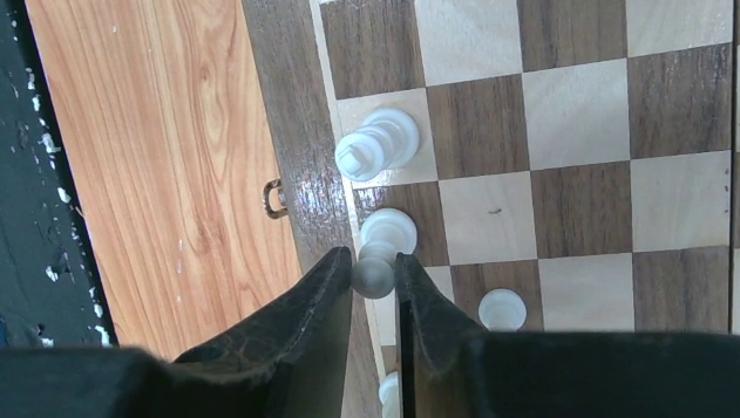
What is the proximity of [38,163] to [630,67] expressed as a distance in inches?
9.58

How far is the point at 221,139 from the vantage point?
208 millimetres

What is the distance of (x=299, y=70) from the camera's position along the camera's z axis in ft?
0.546

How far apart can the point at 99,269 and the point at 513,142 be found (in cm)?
19.8

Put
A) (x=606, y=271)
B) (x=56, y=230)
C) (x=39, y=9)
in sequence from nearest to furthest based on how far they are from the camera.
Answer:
(x=606, y=271), (x=39, y=9), (x=56, y=230)

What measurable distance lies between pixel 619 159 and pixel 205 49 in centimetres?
15.6

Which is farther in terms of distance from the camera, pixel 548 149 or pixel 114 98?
pixel 114 98

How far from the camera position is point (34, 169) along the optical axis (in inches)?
9.16

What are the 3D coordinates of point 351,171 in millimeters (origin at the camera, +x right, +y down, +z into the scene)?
(-4, -9, 126)

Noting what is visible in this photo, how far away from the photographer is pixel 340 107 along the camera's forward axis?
16.7cm

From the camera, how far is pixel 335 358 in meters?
0.129

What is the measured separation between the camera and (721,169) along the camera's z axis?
0.476ft

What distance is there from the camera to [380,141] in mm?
135

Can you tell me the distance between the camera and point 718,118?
5.57 inches

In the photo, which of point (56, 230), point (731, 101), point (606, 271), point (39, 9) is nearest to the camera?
point (731, 101)

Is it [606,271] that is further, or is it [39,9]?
[39,9]

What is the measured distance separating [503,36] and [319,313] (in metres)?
0.101

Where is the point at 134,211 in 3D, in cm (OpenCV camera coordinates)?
(-10.4, 0.1, 22.7)

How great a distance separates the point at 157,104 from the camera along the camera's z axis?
209mm

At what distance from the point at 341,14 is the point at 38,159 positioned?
0.534 feet

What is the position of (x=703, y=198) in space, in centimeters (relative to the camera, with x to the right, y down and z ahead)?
(10.2, -0.3, 14.9)

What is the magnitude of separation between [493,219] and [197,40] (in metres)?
0.132
